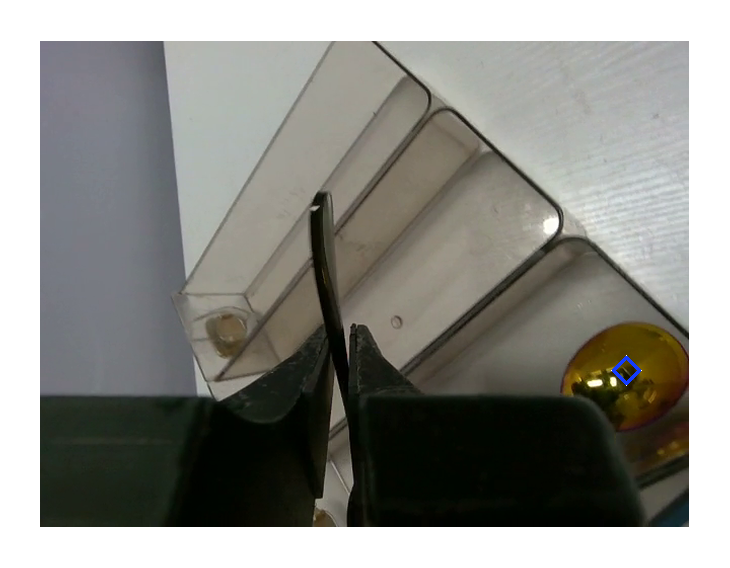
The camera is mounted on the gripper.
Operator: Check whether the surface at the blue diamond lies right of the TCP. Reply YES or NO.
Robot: YES
